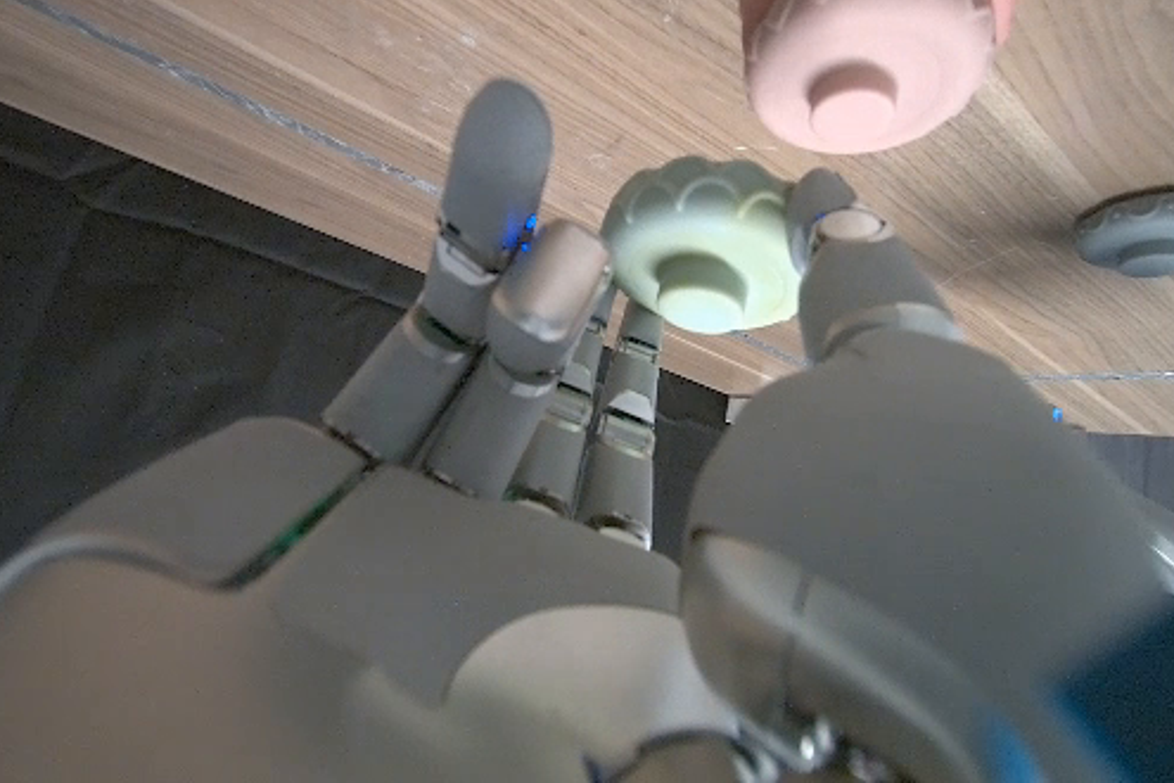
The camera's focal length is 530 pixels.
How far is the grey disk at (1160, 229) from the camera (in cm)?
27.1
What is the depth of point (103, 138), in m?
0.538
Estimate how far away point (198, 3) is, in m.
0.310
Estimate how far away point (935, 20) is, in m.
0.153
